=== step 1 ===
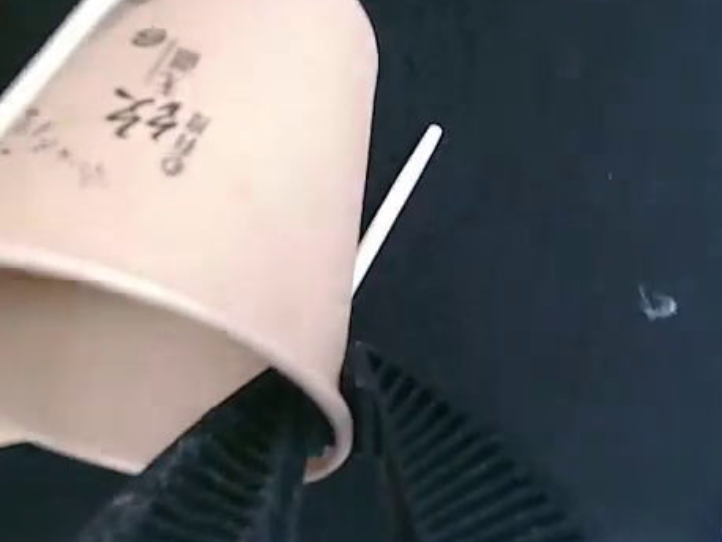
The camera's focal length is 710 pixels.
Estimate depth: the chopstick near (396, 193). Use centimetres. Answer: 21.7
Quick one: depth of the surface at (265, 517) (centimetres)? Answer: 9.5
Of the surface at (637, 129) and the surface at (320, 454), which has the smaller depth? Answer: surface at (320, 454)
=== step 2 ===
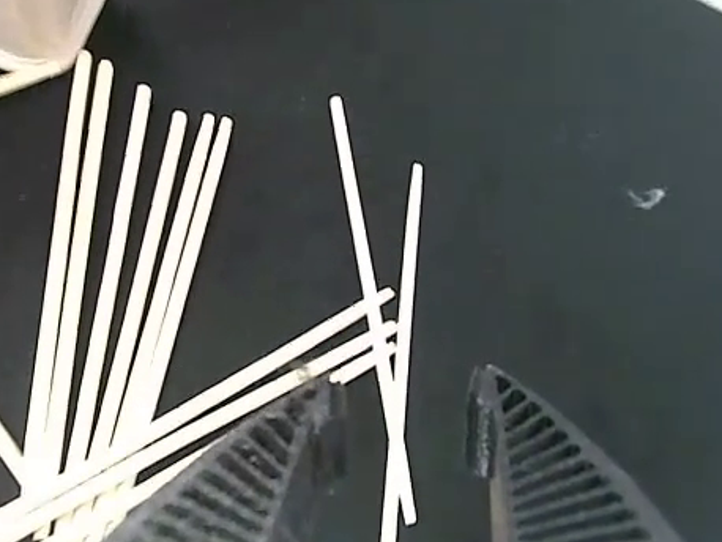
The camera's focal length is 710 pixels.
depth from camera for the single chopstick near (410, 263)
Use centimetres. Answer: 31.6
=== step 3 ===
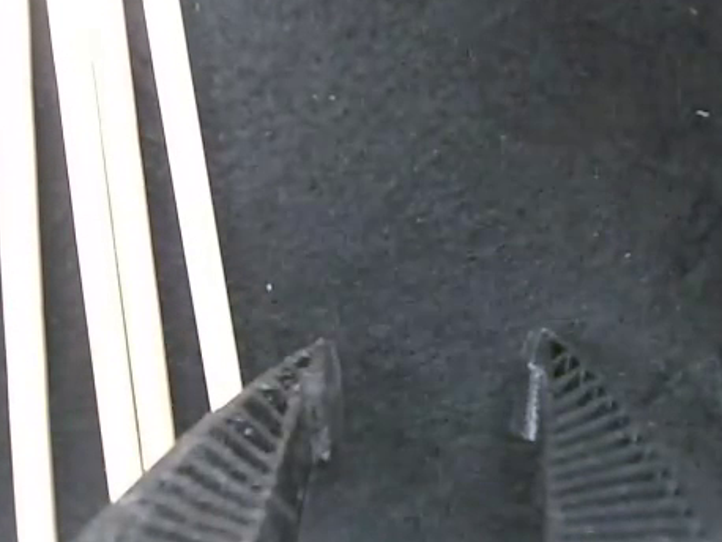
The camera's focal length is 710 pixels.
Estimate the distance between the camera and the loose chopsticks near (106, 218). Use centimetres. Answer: 13.3
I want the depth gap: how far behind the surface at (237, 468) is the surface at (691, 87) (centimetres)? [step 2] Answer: 29.6
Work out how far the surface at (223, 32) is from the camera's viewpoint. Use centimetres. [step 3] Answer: 13.2
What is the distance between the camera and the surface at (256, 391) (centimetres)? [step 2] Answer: 28.1
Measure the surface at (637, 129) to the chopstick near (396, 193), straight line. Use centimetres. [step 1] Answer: 12.3
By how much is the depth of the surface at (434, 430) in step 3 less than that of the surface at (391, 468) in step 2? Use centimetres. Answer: 14.7
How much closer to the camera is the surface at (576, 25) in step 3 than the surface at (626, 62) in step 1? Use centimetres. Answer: 14.3
